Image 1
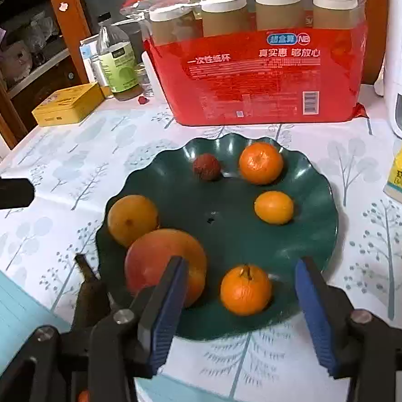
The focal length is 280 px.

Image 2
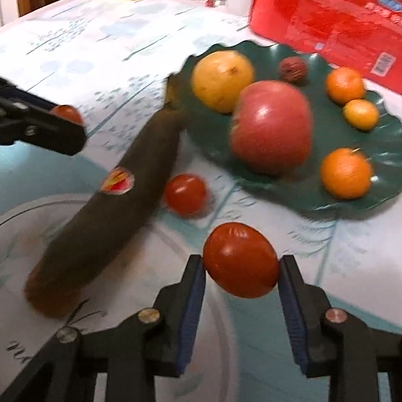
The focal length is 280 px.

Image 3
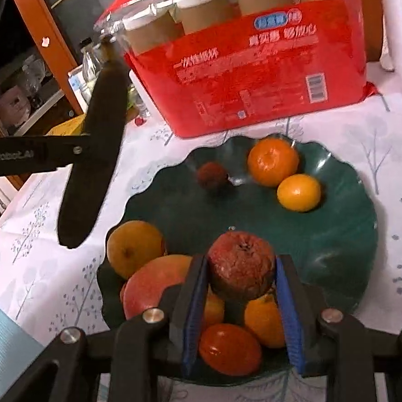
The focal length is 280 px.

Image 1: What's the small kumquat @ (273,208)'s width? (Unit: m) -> 0.038 m
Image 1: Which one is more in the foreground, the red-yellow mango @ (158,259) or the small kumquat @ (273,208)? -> Should be the red-yellow mango.
